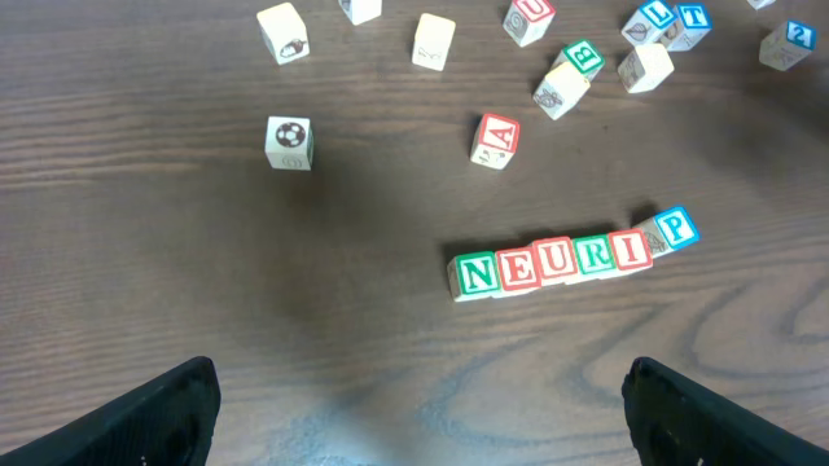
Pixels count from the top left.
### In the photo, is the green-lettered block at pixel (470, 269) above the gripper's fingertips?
yes

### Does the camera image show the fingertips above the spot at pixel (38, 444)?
yes

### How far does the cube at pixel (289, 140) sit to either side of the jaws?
left: 94 mm

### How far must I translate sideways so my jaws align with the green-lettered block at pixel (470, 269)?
right: 38 mm

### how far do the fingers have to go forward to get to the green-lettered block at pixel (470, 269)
185 mm

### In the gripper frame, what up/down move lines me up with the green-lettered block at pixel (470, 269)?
down: 81 mm

